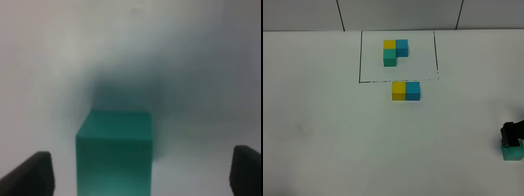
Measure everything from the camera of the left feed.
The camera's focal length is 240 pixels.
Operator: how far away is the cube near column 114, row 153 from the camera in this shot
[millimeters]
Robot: About 131 millimeters
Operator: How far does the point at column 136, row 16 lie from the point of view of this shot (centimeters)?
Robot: About 14.8 centimeters
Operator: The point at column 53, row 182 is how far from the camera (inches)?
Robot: About 4.8 inches
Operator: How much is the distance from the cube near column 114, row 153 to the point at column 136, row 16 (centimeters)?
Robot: About 8.1 centimeters
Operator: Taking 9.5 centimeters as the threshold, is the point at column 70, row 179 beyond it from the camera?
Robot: Yes
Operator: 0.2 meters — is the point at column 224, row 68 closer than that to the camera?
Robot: Yes
